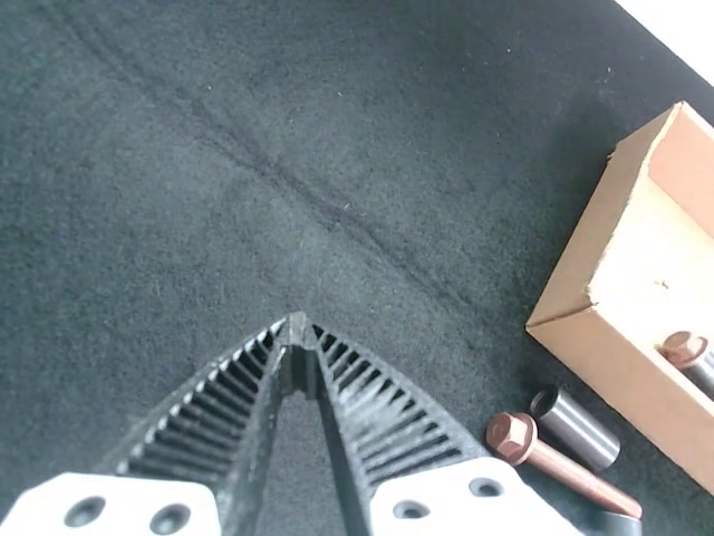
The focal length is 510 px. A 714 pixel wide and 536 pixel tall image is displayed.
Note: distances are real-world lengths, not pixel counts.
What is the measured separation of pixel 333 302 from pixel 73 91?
0.12m

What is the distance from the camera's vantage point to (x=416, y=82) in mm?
256

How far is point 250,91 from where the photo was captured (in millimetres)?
214

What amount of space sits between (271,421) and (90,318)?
3.33 inches

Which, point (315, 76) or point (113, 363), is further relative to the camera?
point (315, 76)

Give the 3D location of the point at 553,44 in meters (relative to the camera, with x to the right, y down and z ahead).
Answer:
(0.129, -0.134, 0.316)

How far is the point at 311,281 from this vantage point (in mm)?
190

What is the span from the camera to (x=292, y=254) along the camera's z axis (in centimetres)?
19.2

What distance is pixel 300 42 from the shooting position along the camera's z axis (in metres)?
0.24

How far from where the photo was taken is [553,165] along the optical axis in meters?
0.27

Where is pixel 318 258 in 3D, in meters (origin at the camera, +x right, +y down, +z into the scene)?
(-0.010, -0.001, 0.195)

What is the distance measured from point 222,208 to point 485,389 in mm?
124

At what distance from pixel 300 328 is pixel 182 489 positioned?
0.165ft

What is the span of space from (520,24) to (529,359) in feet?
0.69

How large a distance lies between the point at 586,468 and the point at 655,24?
0.34m

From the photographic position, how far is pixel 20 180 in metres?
0.17

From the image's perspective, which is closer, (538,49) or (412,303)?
(412,303)

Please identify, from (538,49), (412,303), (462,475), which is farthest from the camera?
(538,49)

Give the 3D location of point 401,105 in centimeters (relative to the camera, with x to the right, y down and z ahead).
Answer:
(2.7, -7.5, 24.5)

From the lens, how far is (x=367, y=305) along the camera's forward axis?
0.20 meters

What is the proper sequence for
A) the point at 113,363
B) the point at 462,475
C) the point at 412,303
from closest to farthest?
the point at 462,475 → the point at 113,363 → the point at 412,303

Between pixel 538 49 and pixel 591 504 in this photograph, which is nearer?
pixel 591 504

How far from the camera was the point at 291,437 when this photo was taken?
0.17m
